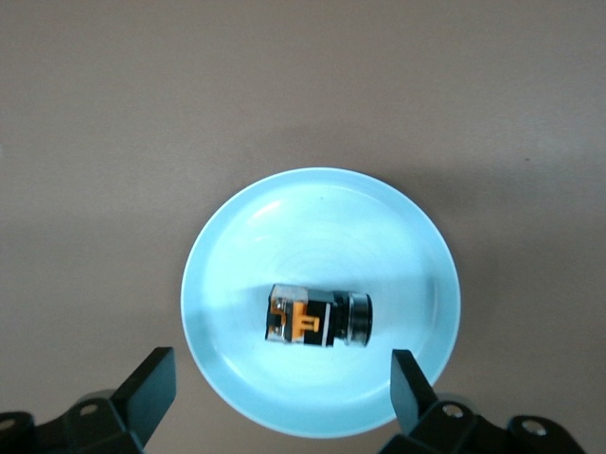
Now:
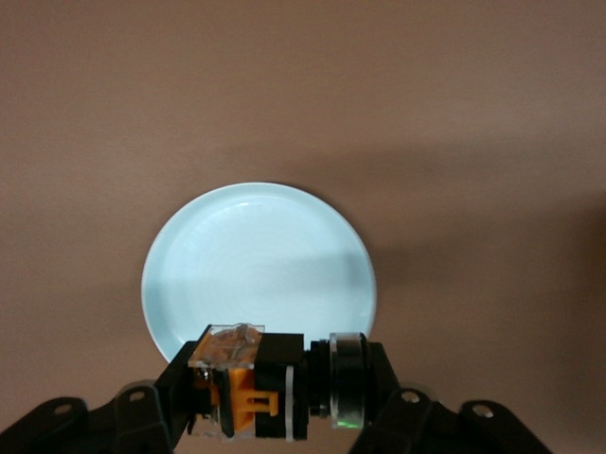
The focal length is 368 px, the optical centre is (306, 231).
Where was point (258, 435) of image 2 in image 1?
moved
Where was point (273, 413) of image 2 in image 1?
moved
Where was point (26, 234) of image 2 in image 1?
[60, 225]
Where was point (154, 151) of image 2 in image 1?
[203, 134]
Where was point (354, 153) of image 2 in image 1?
[433, 139]
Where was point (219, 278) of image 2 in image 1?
[270, 282]
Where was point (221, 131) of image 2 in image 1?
[279, 112]
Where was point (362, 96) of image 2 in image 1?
[444, 71]
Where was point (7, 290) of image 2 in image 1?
[36, 288]
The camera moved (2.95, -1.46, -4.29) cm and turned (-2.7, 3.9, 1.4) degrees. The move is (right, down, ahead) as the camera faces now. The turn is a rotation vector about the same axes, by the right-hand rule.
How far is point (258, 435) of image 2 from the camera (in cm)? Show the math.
Same point in image 1: it moved, so can't triangulate
Depth ~ 12.6 cm
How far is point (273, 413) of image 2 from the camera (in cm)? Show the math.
Same point in image 1: it moved, so can't triangulate
Depth ~ 12.4 cm
